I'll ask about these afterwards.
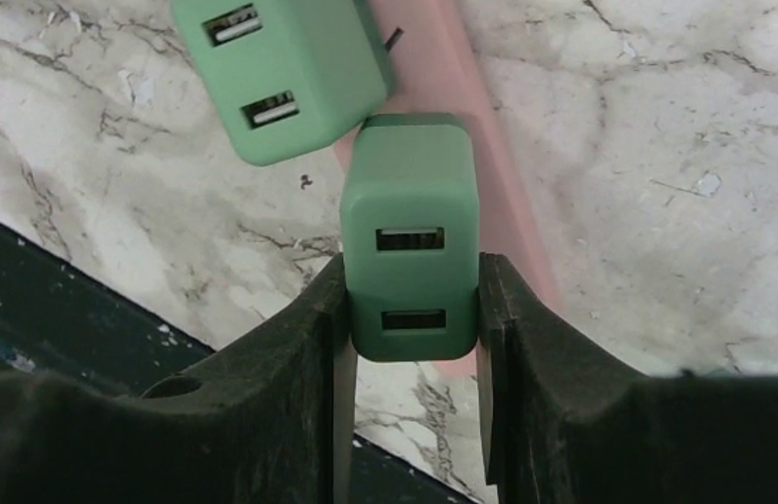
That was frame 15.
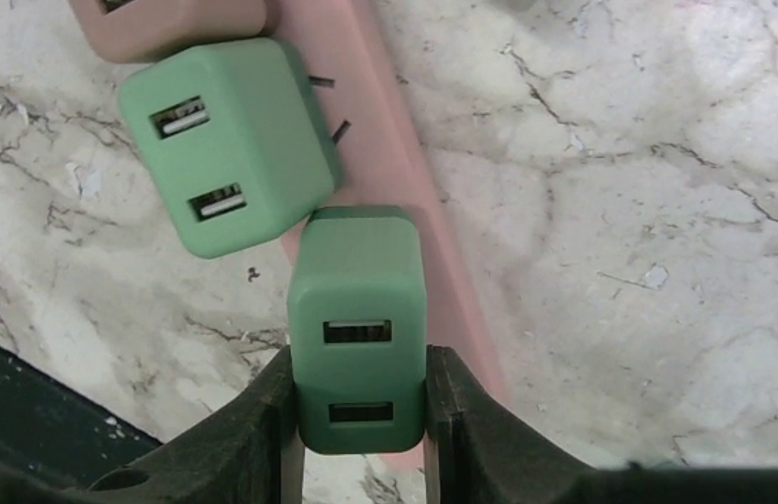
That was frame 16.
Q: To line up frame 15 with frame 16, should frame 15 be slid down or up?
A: down
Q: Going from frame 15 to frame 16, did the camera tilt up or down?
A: up
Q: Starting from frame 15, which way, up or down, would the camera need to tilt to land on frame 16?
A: up
